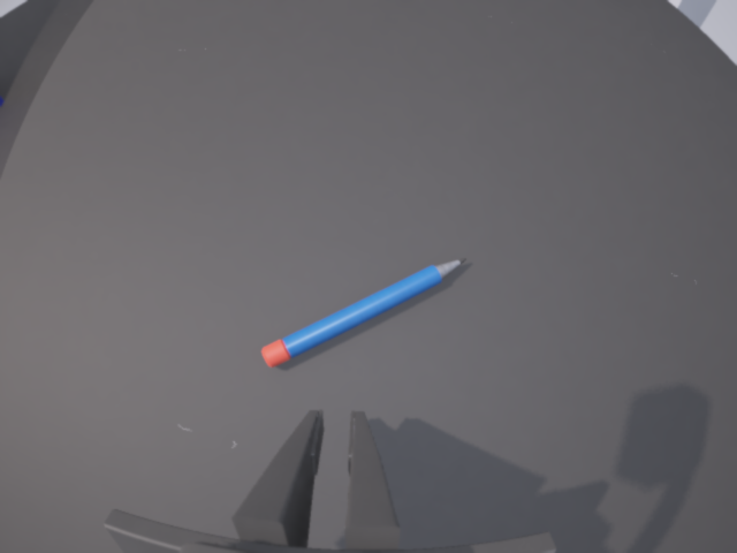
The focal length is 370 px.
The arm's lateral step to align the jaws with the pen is 0.6 cm right.
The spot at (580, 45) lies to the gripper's right.
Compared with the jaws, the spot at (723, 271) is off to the right.
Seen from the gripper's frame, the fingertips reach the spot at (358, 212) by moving 0.6 cm right, 5.9 cm up and 7.6 cm forward.
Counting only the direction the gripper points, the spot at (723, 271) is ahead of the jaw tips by 7.2 cm.
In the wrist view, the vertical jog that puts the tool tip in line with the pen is 2.4 cm up.
